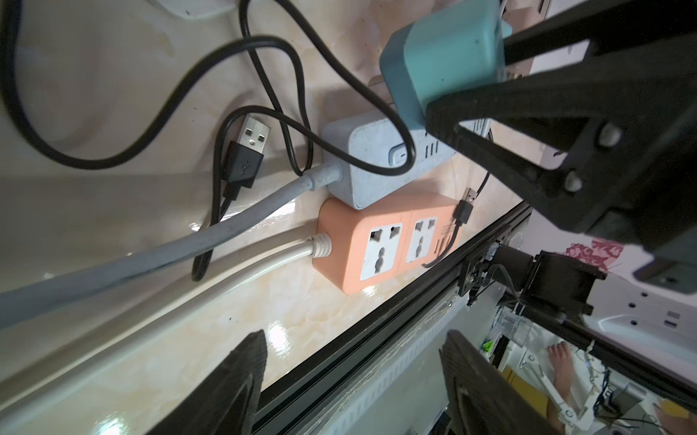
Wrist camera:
Operator: Could you estimate how far the point at (x=429, y=389) is from the camera? Use mm.
Robot: 464 mm
Operator: how far behind the point at (x=275, y=275), depth-wise, is the point at (x=429, y=342)? Use mm.
Robot: 230 mm
Operator: Less than 200 mm between the lens and the point at (x=113, y=404)?
Robot: yes
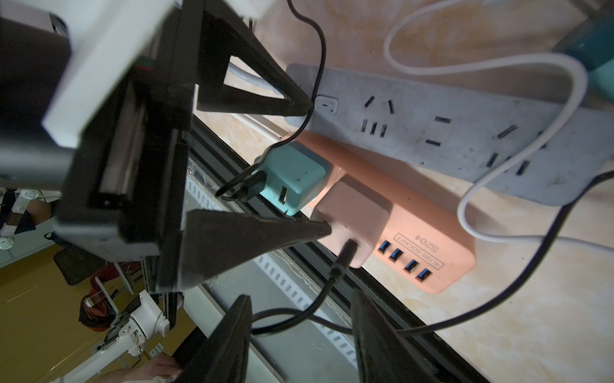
Operator: Could you estimate how far the point at (x=468, y=121) is from the camera? Use mm.
Robot: 115 mm
Operator: how far behind the point at (x=279, y=160), depth-wise, is the point at (x=444, y=346)? Use mm.
Robot: 62 mm
Operator: Less than 400 mm between the lens and the point at (x=338, y=40)?
Robot: yes
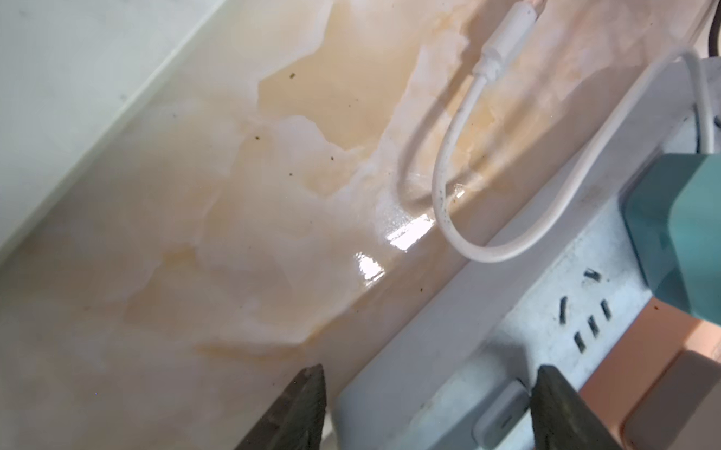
Operator: Could you estimate how far the point at (x=141, y=422) is from the camera? Use mm.
Robot: 94 mm
Operator: Less than 45 mm between the lens and the point at (x=380, y=126)?
Robot: no
